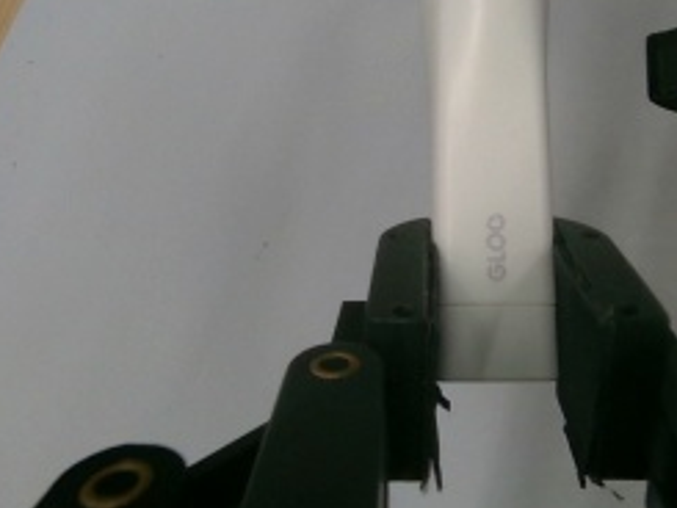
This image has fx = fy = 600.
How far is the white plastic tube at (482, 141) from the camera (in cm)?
8.6
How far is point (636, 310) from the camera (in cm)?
6.8
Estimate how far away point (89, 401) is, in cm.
25.1
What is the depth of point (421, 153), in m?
0.252
